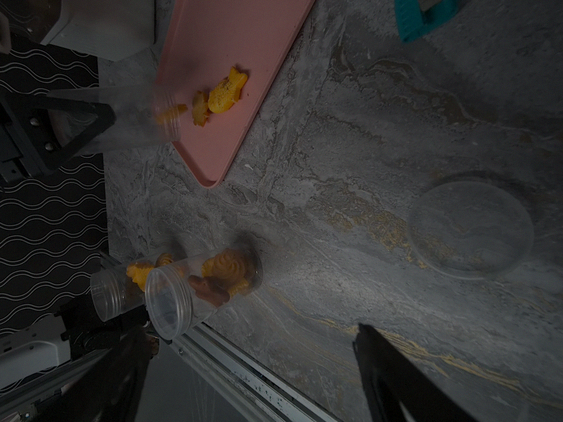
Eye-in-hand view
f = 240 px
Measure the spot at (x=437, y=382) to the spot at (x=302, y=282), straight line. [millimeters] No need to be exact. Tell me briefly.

Somewhere around 130 mm.

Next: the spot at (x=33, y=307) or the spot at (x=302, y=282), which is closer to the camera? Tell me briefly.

That's the spot at (x=302, y=282).

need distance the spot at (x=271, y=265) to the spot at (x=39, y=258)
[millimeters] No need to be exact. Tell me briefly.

That's roughly 661 mm.

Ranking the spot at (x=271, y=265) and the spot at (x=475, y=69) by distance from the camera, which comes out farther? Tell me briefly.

My answer is the spot at (x=271, y=265).

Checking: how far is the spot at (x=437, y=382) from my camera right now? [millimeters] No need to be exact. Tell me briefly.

205 mm, roughly.

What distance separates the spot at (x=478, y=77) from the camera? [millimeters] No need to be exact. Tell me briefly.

The depth is 173 mm.

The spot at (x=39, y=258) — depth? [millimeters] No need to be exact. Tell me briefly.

It's 537 mm away.

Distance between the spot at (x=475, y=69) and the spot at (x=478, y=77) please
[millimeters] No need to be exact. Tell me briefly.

~5 mm

